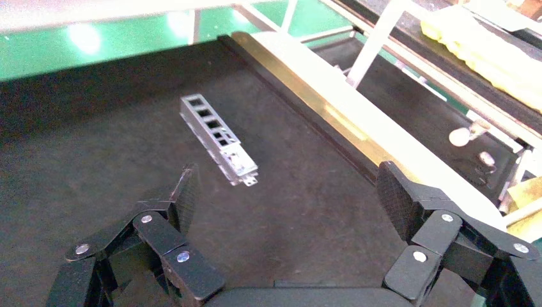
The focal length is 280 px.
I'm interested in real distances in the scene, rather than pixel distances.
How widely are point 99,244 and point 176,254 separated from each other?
28mm

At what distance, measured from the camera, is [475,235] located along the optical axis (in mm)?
100

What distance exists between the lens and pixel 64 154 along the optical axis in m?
0.268

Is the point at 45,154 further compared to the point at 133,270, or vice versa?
the point at 45,154

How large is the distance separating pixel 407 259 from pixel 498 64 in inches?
35.84

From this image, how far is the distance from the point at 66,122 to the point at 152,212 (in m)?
0.251

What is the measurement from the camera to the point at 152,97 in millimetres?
336

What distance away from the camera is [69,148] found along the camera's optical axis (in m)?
0.273

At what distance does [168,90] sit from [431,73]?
784 mm

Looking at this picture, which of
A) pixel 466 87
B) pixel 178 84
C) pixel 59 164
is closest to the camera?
pixel 59 164

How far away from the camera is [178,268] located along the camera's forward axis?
81 mm

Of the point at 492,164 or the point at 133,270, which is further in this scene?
the point at 492,164

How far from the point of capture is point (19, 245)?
21.7 cm

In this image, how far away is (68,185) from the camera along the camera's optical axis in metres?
0.255

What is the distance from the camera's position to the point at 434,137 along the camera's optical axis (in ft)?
3.608

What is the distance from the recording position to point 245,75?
16.58 inches

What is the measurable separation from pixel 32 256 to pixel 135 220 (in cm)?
18.6

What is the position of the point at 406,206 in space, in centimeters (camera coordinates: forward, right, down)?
(12.5, 6.1, 2.2)

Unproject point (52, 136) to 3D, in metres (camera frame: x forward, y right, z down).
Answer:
(0.273, -0.217, -0.020)

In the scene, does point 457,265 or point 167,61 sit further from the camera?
point 167,61

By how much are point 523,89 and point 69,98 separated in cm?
98.5

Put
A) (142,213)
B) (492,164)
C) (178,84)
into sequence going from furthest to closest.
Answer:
(492,164) > (178,84) > (142,213)

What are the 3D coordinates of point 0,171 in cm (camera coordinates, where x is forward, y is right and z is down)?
(24.1, -23.7, 1.3)
